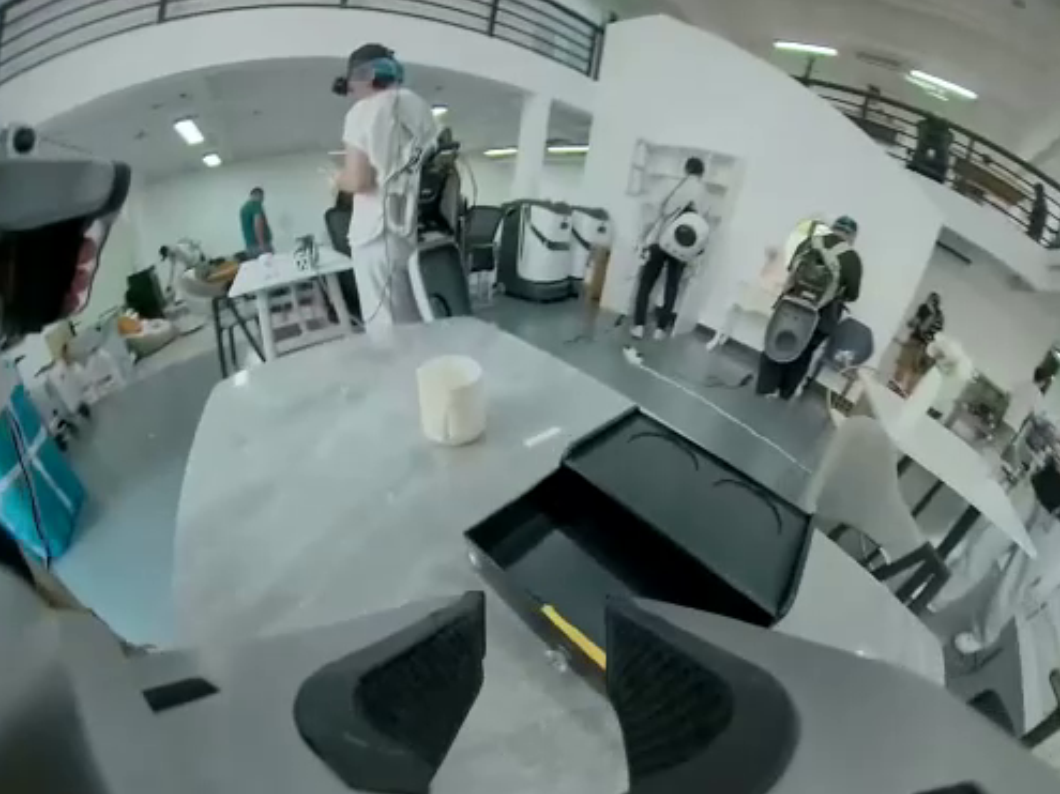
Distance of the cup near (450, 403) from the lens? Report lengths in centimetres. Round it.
38 cm.
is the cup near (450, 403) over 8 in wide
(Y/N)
N.
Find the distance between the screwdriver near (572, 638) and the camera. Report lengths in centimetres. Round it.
20 cm.
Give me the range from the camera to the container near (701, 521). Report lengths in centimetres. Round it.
28 cm.
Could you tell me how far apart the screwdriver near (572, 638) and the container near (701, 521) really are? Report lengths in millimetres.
165 mm.
